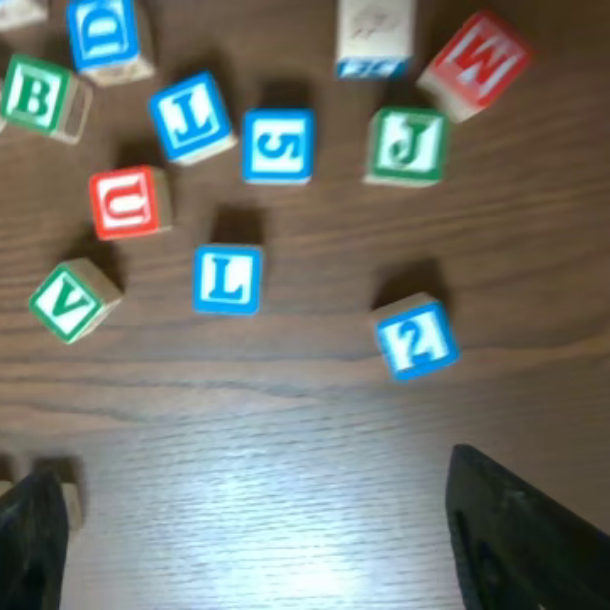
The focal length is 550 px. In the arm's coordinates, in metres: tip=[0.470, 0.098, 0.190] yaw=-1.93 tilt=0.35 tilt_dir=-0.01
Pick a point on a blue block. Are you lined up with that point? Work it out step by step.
Blue block: at (224, 263)
Spot straight below the gripper: (289, 332)
Error right in the picture ≈ -0.030 m
Error up in the picture ≈ 0.036 m
Picture right, in the arm's axes = (cos(yaw), sin(yaw)) = (cos(-1.93), sin(-1.93)) = (-0.352, -0.936)
Picture up, in the arm's axes = (-sin(yaw), cos(yaw)) = (0.936, -0.352)
Move = error right · picture right + error up · picture up = -0.030 · (-0.352, -0.936) + 0.036 · (0.936, -0.352) = (0.044, 0.015) m
Target = tip + move = (0.470, 0.098) + (0.044, 0.015) = (0.514, 0.113) m
Length of the move = √(0.044² + 0.015²) = 0.046 m
Lined up (within 0.02 m)? 0.046 ≥ 0.02, so no
